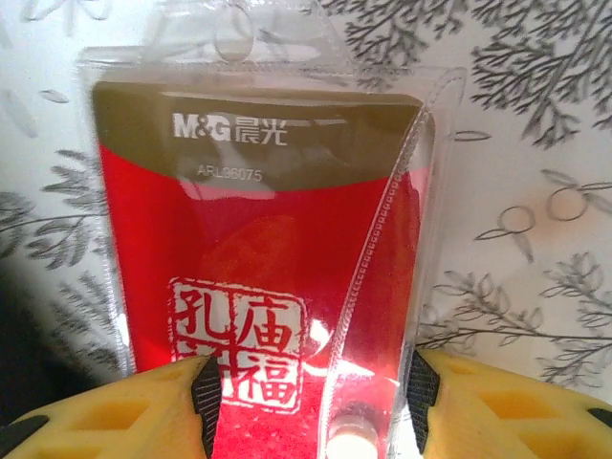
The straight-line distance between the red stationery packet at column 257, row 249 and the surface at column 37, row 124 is 7.1cm.
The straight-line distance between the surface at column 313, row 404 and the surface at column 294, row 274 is 3.6cm.
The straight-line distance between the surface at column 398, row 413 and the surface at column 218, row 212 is 6.8cm.
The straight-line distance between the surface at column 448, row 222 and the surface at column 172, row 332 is 7.1cm.
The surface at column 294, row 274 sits 8.1cm from the camera.
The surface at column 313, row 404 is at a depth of 9.2cm.
